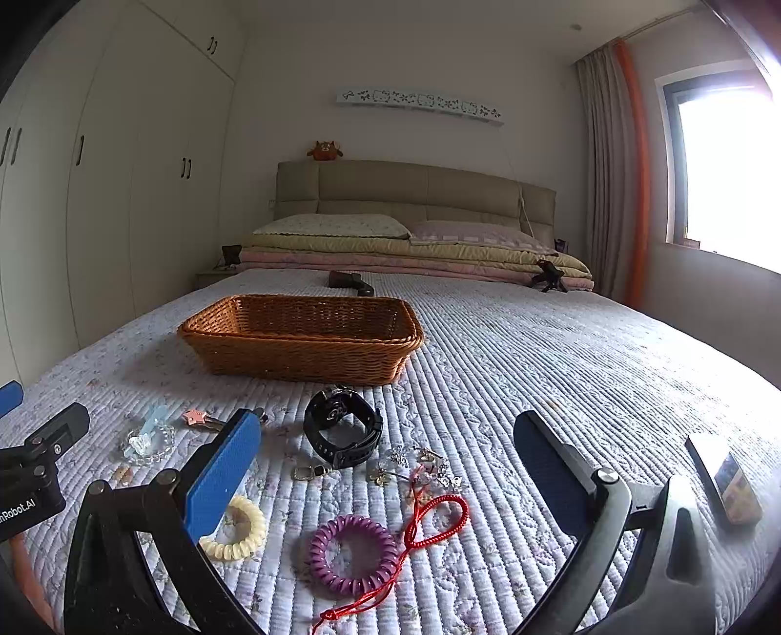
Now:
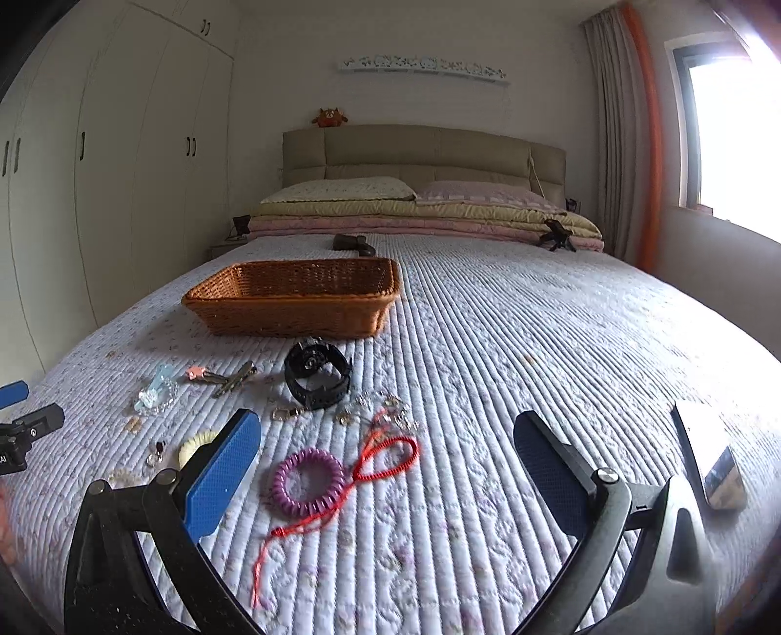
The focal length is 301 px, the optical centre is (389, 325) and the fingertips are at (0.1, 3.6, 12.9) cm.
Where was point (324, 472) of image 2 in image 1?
[367, 541]
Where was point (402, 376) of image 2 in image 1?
[431, 427]
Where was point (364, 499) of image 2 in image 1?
[420, 568]
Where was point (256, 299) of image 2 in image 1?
[260, 337]
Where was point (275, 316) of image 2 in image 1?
[283, 357]
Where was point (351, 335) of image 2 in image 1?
[368, 382]
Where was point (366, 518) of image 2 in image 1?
[426, 588]
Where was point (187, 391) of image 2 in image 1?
[185, 438]
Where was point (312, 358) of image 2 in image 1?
[335, 409]
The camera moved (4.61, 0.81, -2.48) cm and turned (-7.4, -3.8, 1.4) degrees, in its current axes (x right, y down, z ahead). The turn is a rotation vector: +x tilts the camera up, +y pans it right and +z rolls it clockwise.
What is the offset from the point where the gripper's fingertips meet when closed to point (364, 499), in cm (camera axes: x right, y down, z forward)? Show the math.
In image 1: (420, 568)
Lens distortion: too large to triangulate
Estimated depth ≈ 17.0 cm
Right of the camera ≈ -1.6 cm
Down from the camera ≈ 11.3 cm
Offset = (right, down, depth) - fingertips = (-1.6, 11.3, 17.0) - (0.1, 3.6, 12.9) = (-1.7, 7.7, 4.1) cm
Would the fingertips close on that exact spot? no
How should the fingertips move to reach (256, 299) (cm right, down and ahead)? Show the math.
In image 1: (260, 337)
Lens distortion: too large to triangulate
Estimated depth ≈ 31.7 cm
Right of the camera ≈ -15.1 cm
Down from the camera ≈ -2.9 cm
Offset = (right, down, depth) - fingertips = (-15.1, -2.9, 31.7) - (0.1, 3.6, 12.9) = (-15.2, -6.5, 18.8) cm
Would the fingertips close on that exact spot? no
